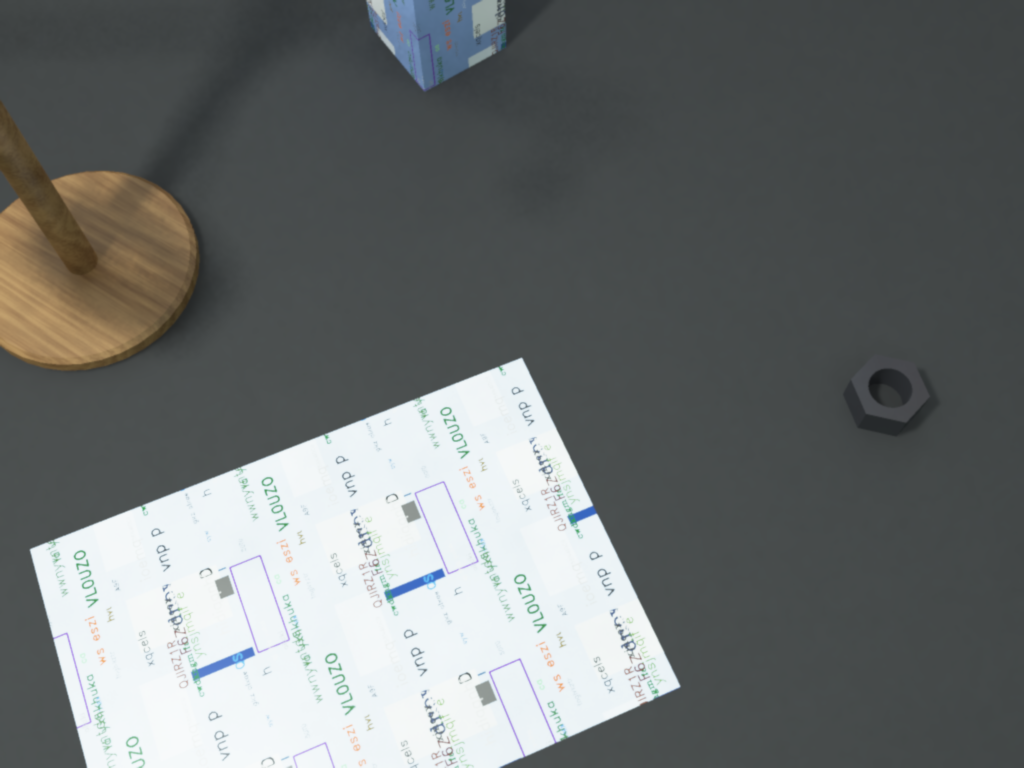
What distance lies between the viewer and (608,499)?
26.74 inches

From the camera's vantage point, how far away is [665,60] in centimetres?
81.2

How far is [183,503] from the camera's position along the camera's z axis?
682 mm

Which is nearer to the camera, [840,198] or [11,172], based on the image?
[11,172]

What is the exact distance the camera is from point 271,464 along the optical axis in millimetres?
691

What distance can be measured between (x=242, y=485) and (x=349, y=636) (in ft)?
0.357

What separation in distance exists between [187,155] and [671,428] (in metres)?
0.360

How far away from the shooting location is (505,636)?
0.647 meters

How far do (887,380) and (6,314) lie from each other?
0.520 metres

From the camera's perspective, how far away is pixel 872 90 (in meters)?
0.798

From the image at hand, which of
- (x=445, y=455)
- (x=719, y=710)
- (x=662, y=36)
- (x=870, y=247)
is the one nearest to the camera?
(x=719, y=710)

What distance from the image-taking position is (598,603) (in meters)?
0.654

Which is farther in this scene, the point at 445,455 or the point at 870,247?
the point at 870,247

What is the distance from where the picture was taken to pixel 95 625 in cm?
65.3

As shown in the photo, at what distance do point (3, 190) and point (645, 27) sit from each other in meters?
0.436

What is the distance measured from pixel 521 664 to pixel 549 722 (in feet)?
0.109

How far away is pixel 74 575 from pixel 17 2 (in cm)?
42.5

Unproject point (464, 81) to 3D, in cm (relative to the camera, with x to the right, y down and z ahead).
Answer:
(-3.2, -20.2, 80.7)

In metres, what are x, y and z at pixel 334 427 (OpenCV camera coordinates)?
(-0.103, 0.025, 0.701)

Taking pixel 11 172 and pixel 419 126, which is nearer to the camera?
pixel 11 172

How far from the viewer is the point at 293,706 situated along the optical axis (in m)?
0.633

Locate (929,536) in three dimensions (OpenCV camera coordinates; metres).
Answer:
(0.230, 0.084, 0.667)

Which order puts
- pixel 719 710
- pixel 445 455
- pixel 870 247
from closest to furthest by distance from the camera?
pixel 719 710 < pixel 445 455 < pixel 870 247
